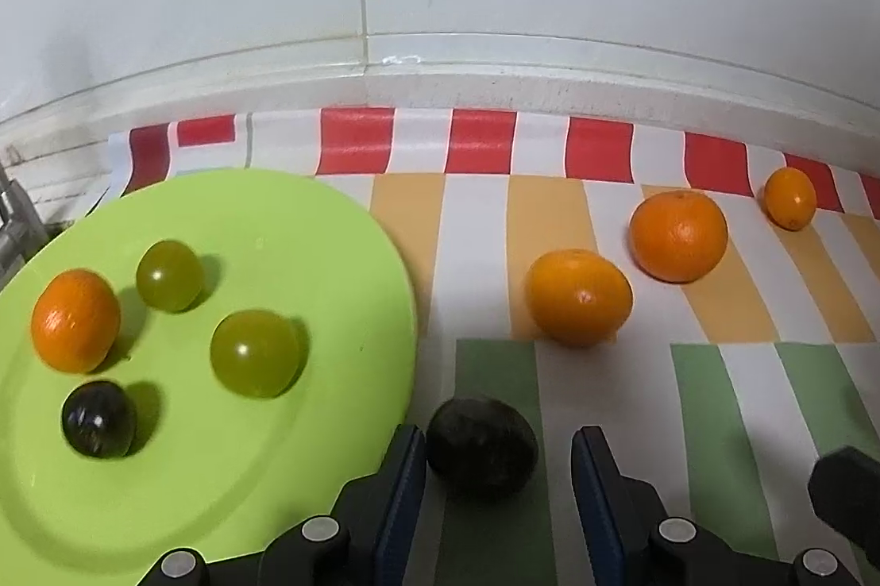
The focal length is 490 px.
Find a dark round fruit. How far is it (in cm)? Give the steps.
Pixel: (481, 448)
Edge pixels: (426, 431), (535, 467)
Size in the image = sqrt((535 - 426)**2 + (467 - 431)**2) = 115 px
Actual size ~ 2.9 cm
Depth = focal length * actual size / size in the image = 490 * 2.9 / 115 = 12.4 cm
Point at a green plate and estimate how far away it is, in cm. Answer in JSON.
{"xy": [314, 252], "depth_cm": 17.7}
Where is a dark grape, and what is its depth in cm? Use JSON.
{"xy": [99, 420], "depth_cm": 10.9}
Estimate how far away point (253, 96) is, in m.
0.233
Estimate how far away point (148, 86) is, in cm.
22.6
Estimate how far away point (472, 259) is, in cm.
19.9
